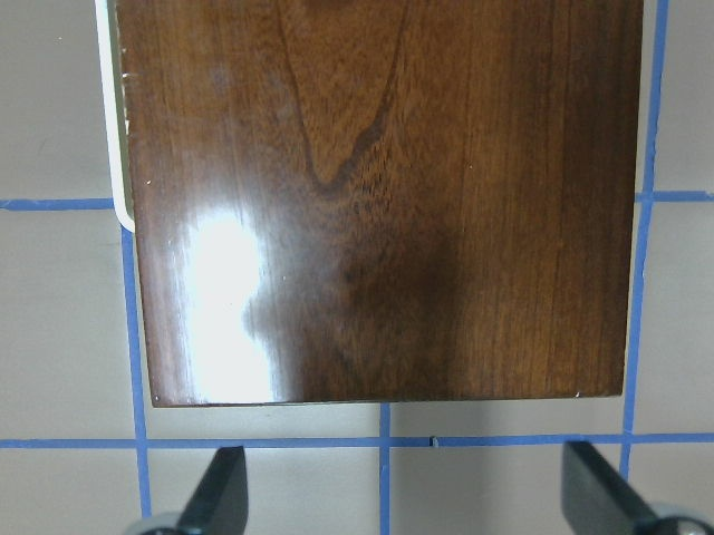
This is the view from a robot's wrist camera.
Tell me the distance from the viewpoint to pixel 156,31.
around 25.4 cm
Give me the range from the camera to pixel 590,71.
around 25.5 cm
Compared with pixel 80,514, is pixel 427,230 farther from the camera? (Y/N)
N
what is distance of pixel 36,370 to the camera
around 50.5 cm
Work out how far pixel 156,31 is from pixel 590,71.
around 21.5 cm
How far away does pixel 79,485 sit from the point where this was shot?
around 52.3 cm
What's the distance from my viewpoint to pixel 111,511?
around 52.8 cm
